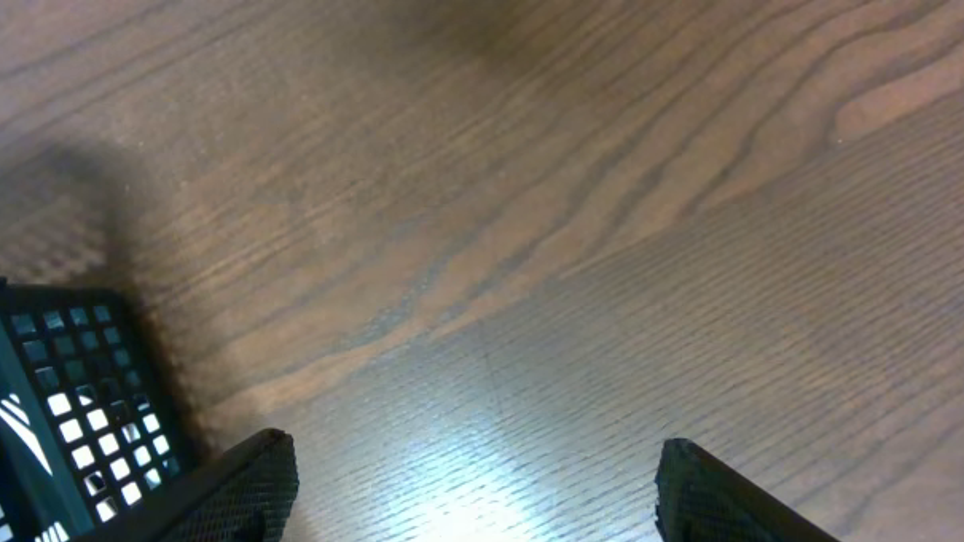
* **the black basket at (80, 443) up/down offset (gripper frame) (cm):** down: 7.7
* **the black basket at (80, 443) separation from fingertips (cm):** 20.4
